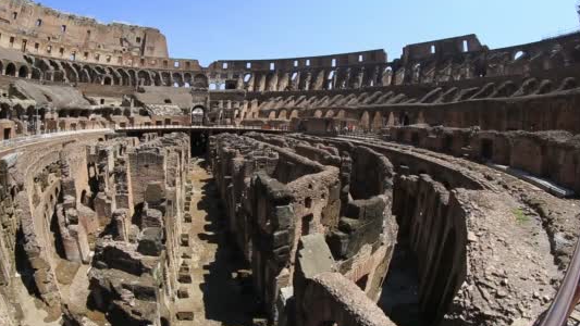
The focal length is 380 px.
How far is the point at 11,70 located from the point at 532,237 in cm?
5194

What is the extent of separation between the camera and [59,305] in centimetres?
913

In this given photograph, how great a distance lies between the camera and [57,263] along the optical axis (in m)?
11.7

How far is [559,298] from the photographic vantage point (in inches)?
83.8

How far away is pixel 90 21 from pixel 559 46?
65671 millimetres

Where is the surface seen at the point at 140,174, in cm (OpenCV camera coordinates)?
(-617, 47, 1569)

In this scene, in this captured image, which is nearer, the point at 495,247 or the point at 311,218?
the point at 495,247

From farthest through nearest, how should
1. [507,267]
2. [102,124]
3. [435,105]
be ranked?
[102,124] → [435,105] → [507,267]

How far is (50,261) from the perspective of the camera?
35.5 ft

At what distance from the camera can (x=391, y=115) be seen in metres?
38.5

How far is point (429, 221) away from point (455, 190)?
2882mm

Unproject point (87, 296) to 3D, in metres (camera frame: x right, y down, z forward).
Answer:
(-5.11, 3.36, 9.56)

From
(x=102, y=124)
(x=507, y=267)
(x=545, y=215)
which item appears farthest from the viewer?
(x=102, y=124)

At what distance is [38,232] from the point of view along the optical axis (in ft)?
37.8

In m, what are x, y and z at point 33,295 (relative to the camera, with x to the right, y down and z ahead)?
(-6.41, 3.30, 9.42)

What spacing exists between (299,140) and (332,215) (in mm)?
17075

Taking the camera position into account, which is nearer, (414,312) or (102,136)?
(414,312)

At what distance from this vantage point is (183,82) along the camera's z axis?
63398mm

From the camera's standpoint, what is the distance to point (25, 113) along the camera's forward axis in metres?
32.3

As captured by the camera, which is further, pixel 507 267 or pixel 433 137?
pixel 433 137

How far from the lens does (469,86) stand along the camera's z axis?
35.6 m

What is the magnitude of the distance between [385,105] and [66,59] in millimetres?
43858

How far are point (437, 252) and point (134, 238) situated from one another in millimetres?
8413
